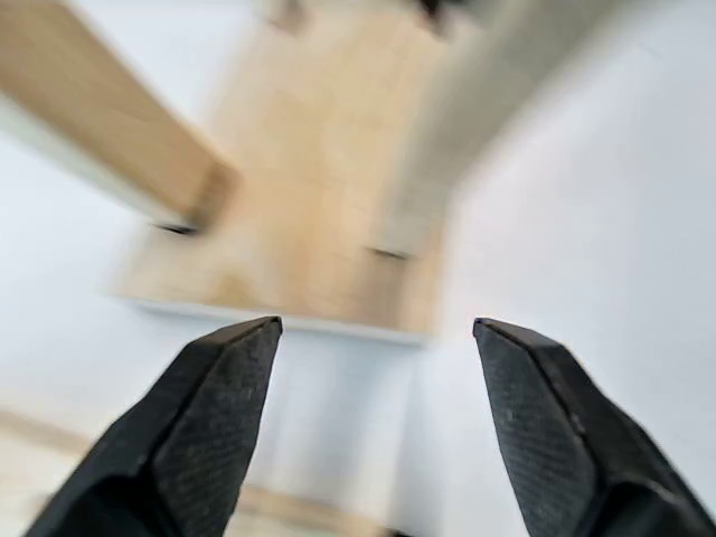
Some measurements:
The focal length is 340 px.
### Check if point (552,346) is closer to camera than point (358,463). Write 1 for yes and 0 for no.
1

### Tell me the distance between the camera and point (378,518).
Point (378,518) sits about 135 millimeters away.

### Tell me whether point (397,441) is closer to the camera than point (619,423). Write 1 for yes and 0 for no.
0

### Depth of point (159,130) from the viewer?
Roughly 142 millimeters.

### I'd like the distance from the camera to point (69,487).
It's roughly 51 millimeters from the lens.

